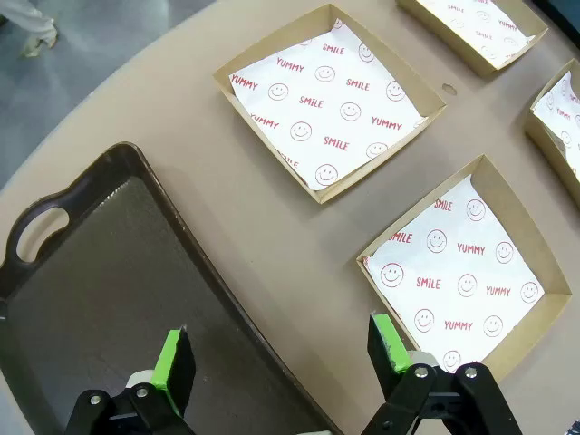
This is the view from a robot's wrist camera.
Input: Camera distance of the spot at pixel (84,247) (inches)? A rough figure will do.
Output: 11 in.
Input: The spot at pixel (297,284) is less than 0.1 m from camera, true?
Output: No.
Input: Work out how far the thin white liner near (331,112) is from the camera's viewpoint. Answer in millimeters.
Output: 268 mm.
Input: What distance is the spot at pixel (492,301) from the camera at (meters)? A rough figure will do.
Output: 0.23 m.
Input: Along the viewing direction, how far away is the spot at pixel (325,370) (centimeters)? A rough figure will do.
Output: 24 cm.
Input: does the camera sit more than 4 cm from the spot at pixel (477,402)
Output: Yes.
